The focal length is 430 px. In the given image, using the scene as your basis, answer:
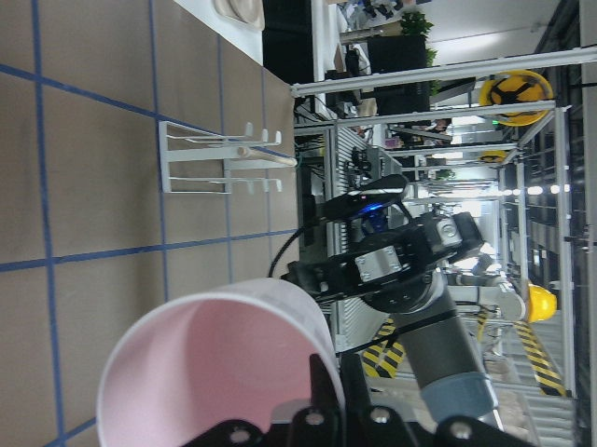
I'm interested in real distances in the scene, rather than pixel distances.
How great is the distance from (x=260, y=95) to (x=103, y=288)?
67.0 centimetres

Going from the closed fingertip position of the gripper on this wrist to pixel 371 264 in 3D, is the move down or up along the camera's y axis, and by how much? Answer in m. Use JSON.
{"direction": "up", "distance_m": 0.024}

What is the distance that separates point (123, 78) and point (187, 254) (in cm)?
32.5

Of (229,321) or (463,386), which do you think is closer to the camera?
(229,321)

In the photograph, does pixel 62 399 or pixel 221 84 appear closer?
pixel 62 399

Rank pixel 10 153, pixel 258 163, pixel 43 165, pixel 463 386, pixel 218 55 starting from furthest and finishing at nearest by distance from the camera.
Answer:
pixel 258 163 > pixel 218 55 > pixel 43 165 > pixel 10 153 > pixel 463 386

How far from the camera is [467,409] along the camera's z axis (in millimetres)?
414

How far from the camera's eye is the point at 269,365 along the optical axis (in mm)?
215

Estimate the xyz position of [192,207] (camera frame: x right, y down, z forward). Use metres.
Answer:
(-0.209, -0.035, 0.836)

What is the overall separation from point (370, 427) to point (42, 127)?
0.58 m

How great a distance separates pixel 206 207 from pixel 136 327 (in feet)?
2.45

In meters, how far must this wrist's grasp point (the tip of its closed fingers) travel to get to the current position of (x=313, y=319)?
0.02

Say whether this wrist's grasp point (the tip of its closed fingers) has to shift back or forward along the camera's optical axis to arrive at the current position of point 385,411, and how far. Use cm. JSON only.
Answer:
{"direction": "back", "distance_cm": 4.5}

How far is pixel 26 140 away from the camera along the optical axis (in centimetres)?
52.4

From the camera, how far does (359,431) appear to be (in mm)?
110

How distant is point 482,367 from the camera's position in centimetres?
43.9

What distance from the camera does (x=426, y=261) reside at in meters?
0.36

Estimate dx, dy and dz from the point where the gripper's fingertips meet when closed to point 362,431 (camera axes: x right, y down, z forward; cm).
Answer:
(0.3, -0.6, -5.2)

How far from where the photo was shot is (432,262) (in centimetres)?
35.7

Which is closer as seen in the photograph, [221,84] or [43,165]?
[43,165]

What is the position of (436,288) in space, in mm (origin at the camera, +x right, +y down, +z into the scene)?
(122, 57, 392)

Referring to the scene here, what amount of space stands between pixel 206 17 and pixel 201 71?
140 millimetres

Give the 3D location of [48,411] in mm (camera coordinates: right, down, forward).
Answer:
(-320, 237, 547)

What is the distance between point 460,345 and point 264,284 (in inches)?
12.47

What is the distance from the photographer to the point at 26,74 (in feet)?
1.72

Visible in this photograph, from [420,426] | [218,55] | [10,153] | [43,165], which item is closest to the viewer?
[420,426]

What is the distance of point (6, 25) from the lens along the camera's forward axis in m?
0.50
